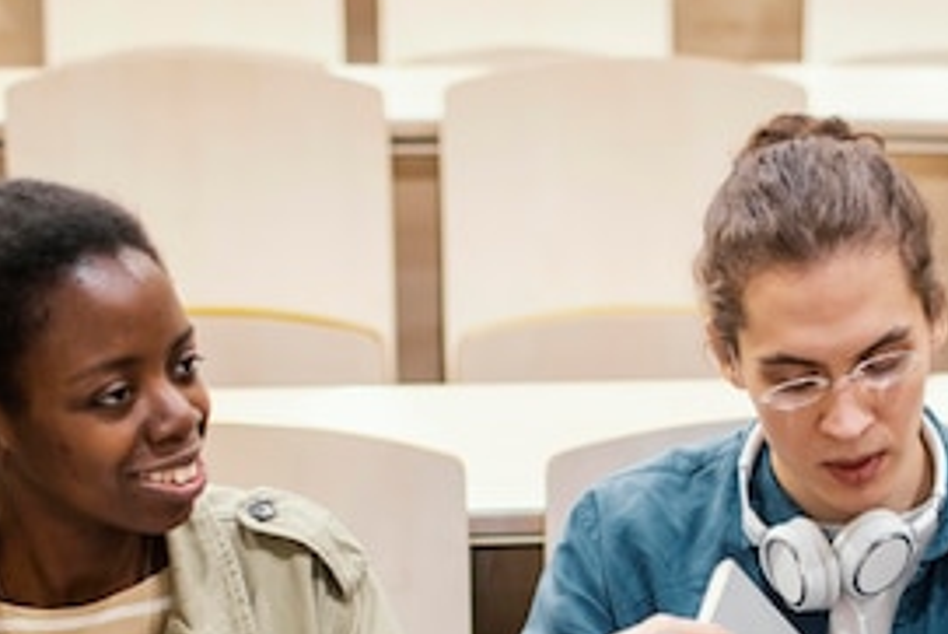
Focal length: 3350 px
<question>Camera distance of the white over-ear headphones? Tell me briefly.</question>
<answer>About 2.20 meters.</answer>
